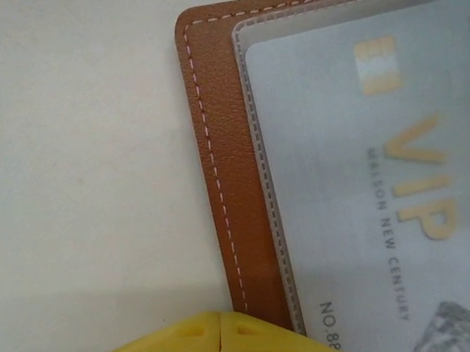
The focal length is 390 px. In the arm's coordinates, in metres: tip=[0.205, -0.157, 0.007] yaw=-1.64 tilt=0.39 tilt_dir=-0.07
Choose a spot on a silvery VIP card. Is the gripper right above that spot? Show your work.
Silvery VIP card: at (373, 206)
Spot straight below the gripper: (222, 329)
Offset right in the image ≈ 0.033 m
Offset up in the image ≈ 0.031 m
Image right, in the arm's axes = (cos(yaw), sin(yaw)) = (cos(-1.64), sin(-1.64)) = (-0.069, -0.998)
Image up, in the arm's axes = (-sin(yaw), cos(yaw)) = (0.998, -0.069)
Move = offset right × image right + offset up × image up = 0.033 × (-0.069, -0.998) + 0.031 × (0.998, -0.069) = (0.029, -0.035) m
Target = tip + move = (0.205, -0.157) + (0.029, -0.035) = (0.234, -0.192) m
Distance to move = √(0.029² + (-0.035)²) = 0.045 m
Lined up (within 0.02 m)? 0.045 ≥ 0.02, so no
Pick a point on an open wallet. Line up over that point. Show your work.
Open wallet: at (219, 197)
Spot straight below the gripper: (222, 329)
Offset right in the image ≈ 0.000 m
Offset up in the image ≈ 0.033 m
Image right, in the arm's axes = (cos(yaw), sin(yaw)) = (cos(-1.64), sin(-1.64)) = (-0.069, -0.998)
Image up, in the arm's axes = (-sin(yaw), cos(yaw)) = (0.998, -0.069)
Move = offset right × image right + offset up × image up = 0.000 × (-0.069, -0.998) + 0.033 × (0.998, -0.069) = (0.033, -0.002) m
Target = tip + move = (0.205, -0.157) + (0.033, -0.002) = (0.238, -0.159) m
Distance to move = √(0.033² + (-0.002)²) = 0.033 m
Already lined up (within 0.02 m)? 0.033 ≥ 0.02, so no
